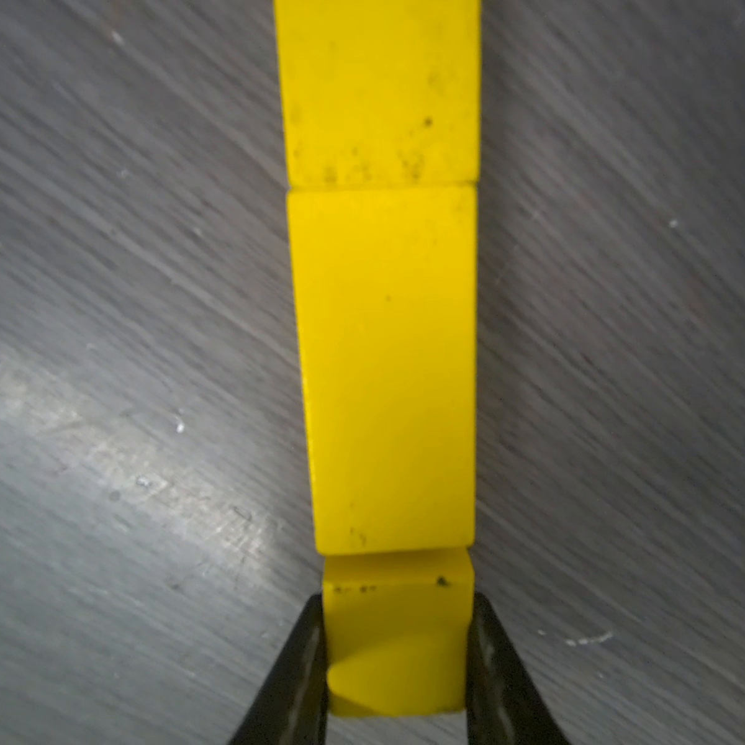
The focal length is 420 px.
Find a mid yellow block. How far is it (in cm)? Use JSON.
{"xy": [389, 367], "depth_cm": 7.1}
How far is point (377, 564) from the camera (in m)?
0.08
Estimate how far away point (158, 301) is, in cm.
8.1
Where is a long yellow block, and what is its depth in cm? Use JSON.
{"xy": [381, 89], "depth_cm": 6.2}
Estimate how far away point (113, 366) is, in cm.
8.4
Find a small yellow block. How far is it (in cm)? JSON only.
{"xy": [394, 619], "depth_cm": 8.0}
